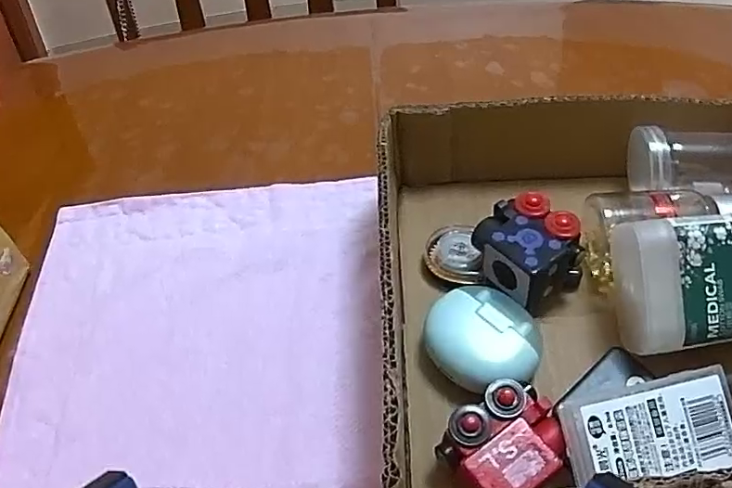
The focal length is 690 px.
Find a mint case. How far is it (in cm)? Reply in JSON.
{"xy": [477, 338], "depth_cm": 32.3}
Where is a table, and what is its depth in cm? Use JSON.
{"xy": [230, 102], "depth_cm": 53.5}
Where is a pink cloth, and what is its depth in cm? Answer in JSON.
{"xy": [203, 342], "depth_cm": 38.6}
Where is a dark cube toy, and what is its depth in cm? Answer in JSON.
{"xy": [528, 250], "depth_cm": 33.5}
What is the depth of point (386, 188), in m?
0.35
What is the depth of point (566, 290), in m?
0.37
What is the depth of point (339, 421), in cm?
34.7
